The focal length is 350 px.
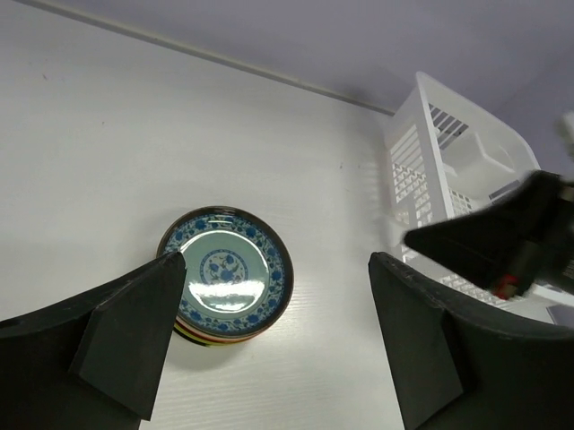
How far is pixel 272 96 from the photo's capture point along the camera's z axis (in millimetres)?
642

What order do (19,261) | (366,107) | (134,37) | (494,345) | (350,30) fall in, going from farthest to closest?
(366,107) → (350,30) → (134,37) → (19,261) → (494,345)

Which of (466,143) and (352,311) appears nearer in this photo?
(352,311)

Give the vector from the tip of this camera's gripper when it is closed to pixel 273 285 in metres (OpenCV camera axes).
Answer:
(-0.013, 0.058, 0.248)

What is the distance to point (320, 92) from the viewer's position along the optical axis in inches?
28.94

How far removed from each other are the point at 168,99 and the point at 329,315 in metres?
0.390

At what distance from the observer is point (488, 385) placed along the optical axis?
0.062 m

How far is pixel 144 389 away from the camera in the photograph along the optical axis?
4.33 inches

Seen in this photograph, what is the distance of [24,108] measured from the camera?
0.411m

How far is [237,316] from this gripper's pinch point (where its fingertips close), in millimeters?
233

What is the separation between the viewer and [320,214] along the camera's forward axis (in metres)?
0.546

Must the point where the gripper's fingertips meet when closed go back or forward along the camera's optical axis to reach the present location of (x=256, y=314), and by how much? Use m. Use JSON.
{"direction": "forward", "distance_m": 0.221}

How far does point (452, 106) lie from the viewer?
0.646m

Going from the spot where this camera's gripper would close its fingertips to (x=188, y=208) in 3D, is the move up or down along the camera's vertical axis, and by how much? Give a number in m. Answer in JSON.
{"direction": "up", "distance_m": 0.031}

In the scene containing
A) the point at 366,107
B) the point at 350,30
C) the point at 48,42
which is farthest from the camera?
the point at 366,107

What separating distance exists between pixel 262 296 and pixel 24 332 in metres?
0.327

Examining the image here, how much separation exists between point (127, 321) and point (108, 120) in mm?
436

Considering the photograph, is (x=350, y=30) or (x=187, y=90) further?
(x=350, y=30)

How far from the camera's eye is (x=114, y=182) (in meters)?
0.417

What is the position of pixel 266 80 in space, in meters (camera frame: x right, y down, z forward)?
(-0.043, -0.265, 0.661)

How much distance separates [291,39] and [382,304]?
0.639 metres

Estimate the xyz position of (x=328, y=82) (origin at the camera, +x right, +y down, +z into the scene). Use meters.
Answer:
(0.084, -0.295, 0.751)

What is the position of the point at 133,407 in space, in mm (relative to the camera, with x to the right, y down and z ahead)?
(-46, 55, 101)

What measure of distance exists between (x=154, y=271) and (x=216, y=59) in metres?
0.605

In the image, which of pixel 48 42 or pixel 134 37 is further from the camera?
pixel 134 37

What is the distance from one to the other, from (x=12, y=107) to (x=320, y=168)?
427 mm

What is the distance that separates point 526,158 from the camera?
693 millimetres
